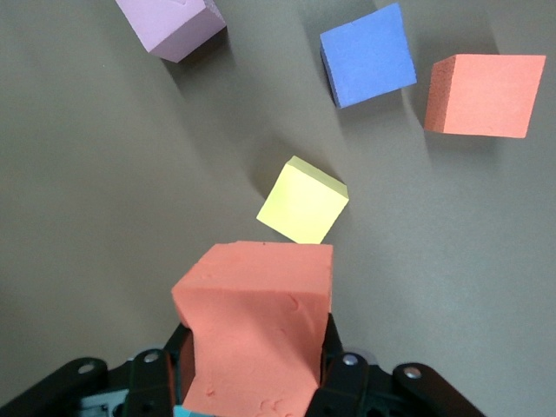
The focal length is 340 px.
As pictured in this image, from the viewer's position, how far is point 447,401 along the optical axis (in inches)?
3.66

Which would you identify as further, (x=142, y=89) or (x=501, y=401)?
(x=501, y=401)

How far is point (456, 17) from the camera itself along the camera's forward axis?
29.6cm

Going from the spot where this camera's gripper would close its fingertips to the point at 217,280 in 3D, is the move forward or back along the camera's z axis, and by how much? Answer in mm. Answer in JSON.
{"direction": "back", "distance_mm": 30}

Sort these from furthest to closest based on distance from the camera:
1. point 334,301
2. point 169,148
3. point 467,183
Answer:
point 334,301, point 169,148, point 467,183

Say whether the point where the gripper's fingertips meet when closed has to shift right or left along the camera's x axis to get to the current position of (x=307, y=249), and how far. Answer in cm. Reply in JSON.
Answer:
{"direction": "right", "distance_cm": 2.4}

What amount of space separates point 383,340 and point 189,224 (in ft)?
0.872

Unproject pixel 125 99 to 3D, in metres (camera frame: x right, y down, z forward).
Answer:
(-0.166, -0.120, 0.357)

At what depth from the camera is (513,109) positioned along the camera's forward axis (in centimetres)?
25.6

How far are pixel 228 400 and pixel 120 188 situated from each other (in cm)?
31.9

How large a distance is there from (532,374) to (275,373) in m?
0.406

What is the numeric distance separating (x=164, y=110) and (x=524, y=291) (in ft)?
1.406

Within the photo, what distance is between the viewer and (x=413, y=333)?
389mm

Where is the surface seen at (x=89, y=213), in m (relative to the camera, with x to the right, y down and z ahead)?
(-0.230, 0.001, 0.402)

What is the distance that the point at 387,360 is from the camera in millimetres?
404

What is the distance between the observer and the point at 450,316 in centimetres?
37.7

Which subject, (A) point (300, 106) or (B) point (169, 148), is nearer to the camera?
(A) point (300, 106)

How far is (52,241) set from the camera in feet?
1.383

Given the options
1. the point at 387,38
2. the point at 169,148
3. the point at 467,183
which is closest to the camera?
the point at 387,38

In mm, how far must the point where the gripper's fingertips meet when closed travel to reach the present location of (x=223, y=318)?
44

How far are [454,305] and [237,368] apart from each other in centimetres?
32.3

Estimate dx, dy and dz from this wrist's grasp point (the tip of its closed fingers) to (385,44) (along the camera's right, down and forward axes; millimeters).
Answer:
(91, -191, 93)

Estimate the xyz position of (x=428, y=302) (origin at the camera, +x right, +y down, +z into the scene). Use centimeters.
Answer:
(16.6, 10.1, 37.6)

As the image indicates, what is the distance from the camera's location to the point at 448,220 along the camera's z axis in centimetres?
34.6

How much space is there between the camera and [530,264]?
34.8cm

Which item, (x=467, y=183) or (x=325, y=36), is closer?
(x=325, y=36)

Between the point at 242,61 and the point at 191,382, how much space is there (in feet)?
0.953
